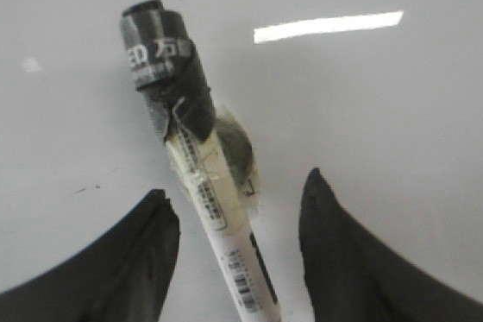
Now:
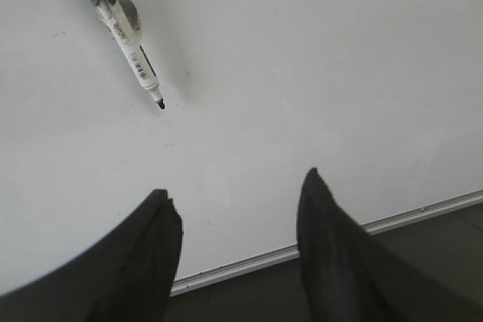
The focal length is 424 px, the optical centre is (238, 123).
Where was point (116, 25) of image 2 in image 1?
[204, 187]
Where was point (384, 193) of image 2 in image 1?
out of view
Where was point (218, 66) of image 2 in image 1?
hidden
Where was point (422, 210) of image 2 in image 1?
out of view
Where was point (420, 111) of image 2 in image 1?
out of view
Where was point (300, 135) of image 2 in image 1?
out of view
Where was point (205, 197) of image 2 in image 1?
out of view
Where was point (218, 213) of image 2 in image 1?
out of view
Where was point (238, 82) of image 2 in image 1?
hidden
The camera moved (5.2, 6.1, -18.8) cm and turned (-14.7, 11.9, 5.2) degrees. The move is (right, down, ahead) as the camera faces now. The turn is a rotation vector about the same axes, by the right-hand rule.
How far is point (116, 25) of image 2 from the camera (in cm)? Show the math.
Same point in image 1: (204, 187)
Lens distortion: small
Corrected for the turn = (204, 187) rotated by (14.7, -11.9, -5.2) degrees = (114, 85)
Shift in y = 85 - 25 = 60 px
Pixels from centre = 85 - 123 = -38 px
Depth = (focal length * move down - pixels from centre * move ahead) / shift = (424 * 6.1 - (-38) * (-18.8)) / 60 = (2586.4 - 714.4) / 60 = 1872 / 60 = 31.2 cm
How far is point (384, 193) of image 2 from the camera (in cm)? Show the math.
Same point in image 1: out of view, so can't triangulate
Estimated depth ≈ 46.7 cm
